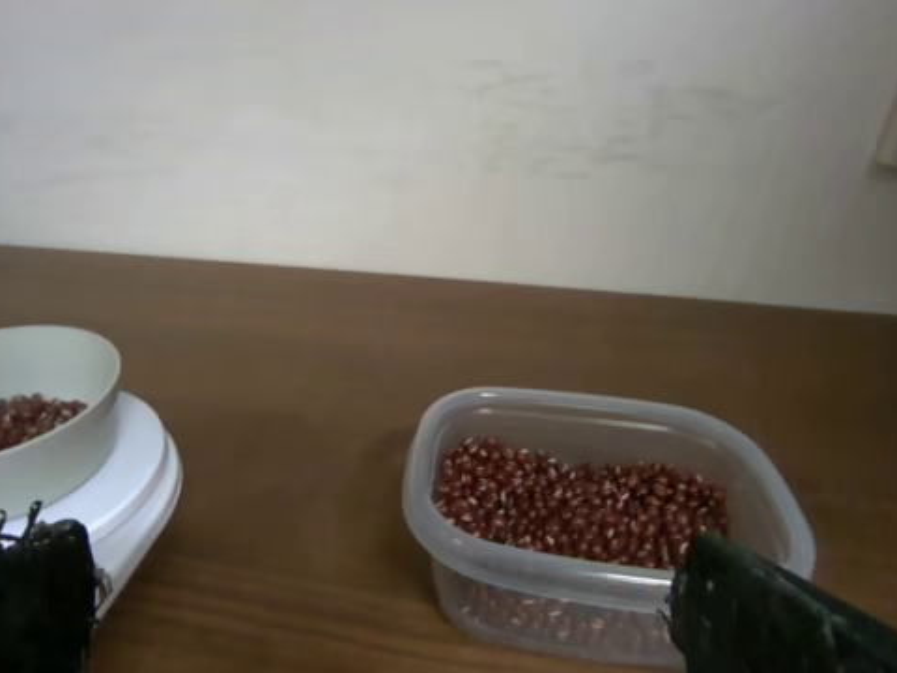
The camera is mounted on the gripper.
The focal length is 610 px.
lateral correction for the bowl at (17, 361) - Left.
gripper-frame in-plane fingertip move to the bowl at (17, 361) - Left: 21.2 centimetres, then down: 8.2 centimetres.
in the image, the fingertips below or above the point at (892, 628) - Above.
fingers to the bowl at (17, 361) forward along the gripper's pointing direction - 22.7 centimetres.
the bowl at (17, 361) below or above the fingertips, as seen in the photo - Above.
